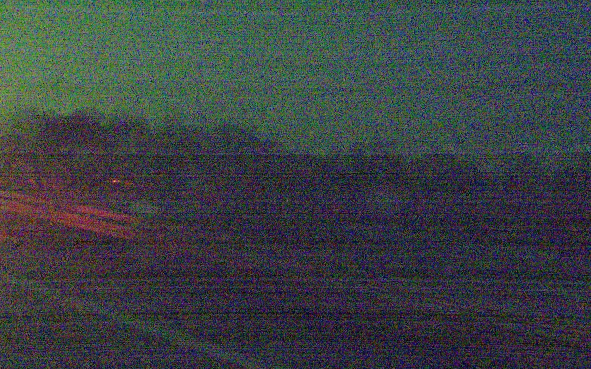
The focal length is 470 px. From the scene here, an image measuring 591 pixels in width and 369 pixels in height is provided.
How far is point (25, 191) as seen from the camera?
51.4 ft

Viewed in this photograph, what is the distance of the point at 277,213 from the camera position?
13.6 m

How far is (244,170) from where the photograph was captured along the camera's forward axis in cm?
1377

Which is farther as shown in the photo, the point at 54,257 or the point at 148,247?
the point at 148,247

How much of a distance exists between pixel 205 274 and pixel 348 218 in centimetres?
560

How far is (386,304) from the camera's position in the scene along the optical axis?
308 inches

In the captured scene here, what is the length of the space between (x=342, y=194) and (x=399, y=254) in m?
37.6

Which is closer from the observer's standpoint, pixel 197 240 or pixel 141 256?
pixel 197 240

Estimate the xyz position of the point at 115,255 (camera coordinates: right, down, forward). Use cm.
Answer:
(-403, 153, 1031)

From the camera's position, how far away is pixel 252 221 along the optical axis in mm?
14346

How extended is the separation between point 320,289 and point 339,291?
12.4 inches

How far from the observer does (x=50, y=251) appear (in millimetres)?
10043

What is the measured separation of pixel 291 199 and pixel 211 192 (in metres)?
2.67

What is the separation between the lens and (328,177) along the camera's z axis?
1526 centimetres

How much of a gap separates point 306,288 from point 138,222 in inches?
177

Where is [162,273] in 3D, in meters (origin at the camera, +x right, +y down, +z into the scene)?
(-2.71, 1.73, 9.41)

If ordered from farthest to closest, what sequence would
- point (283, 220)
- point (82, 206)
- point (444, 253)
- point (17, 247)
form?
point (444, 253), point (283, 220), point (82, 206), point (17, 247)

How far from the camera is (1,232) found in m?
12.7

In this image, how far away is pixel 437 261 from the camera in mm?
46477

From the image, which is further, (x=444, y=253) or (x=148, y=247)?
(x=444, y=253)

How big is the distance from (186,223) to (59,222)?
3.99 meters

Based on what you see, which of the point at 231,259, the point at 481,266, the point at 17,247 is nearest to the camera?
the point at 231,259

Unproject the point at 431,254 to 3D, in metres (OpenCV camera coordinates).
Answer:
(15.23, 7.63, 54.10)
